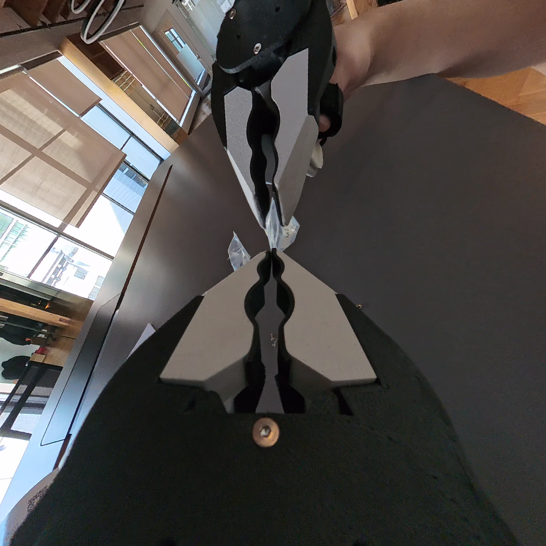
Q: What is the direct line distance between the spot at column 522, row 246 and the spot at column 456, row 108? In centimeters, please. Roughly is fine.
A: 15
Q: From the camera, how far is the spot at column 522, row 246? In centimeters, please. Roughly is fine.
A: 13
Q: Is the gap between the camera and the spot at column 456, row 108 smaller than 40 centimeters? Reply YES or NO.
A: YES
Q: What's the straight distance from the spot at column 327, row 18 over to the spot at column 88, row 168? In centimeters, please. Roughly is fine.
A: 534
Q: Compared with the spot at column 103, row 81, is the spot at column 327, row 18 closer to the camera? Reply YES or NO.
A: YES
Q: How far from the camera would you say the spot at column 103, row 374 is? In centimeters, please. Roughly is fine.
A: 36
Q: Which is at a greater distance from the camera, the spot at column 265, row 168 or the spot at column 88, row 168?
A: spot at column 88, row 168
